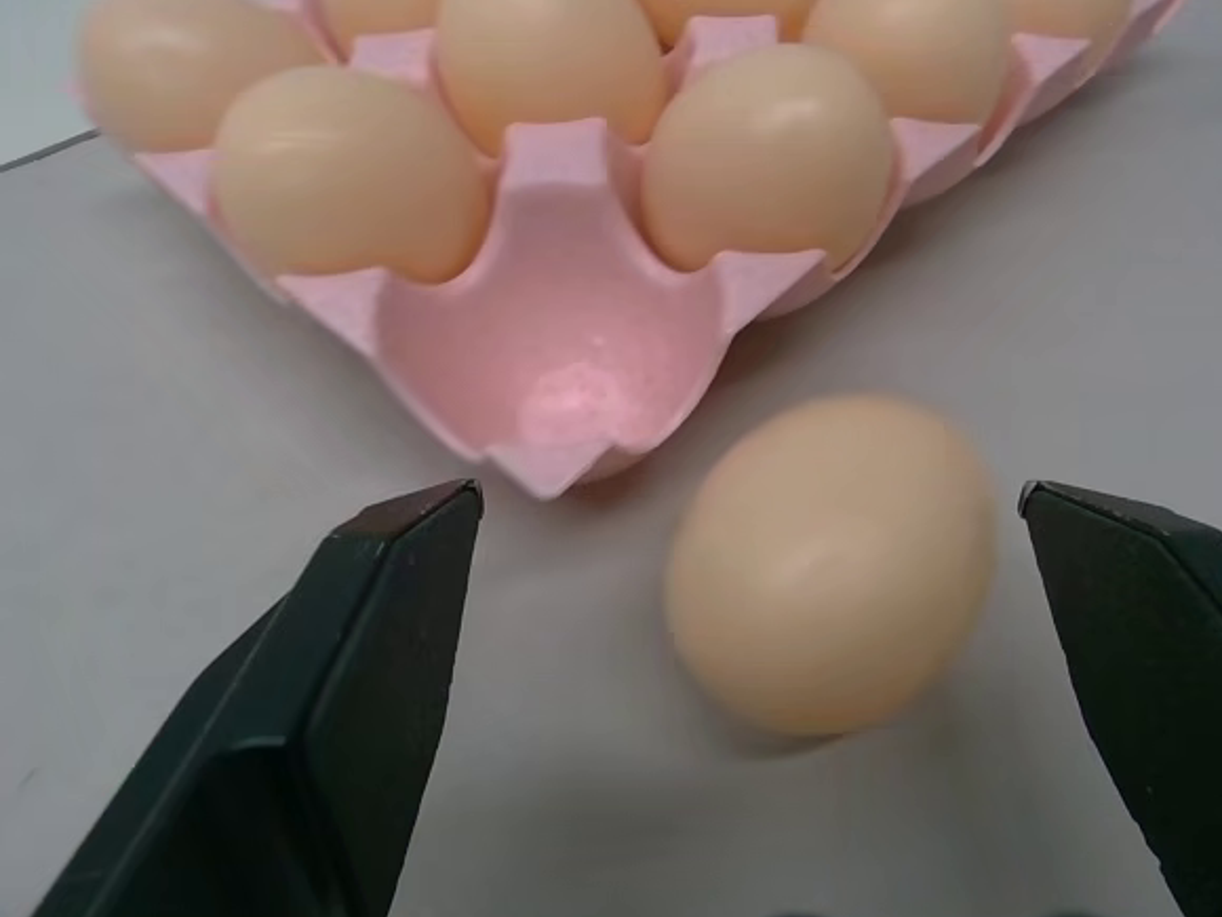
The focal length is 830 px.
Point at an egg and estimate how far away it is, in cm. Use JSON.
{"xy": [833, 566], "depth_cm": 9.1}
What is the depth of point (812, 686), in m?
0.09
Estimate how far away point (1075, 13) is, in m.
0.17
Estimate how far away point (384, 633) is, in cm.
7.0
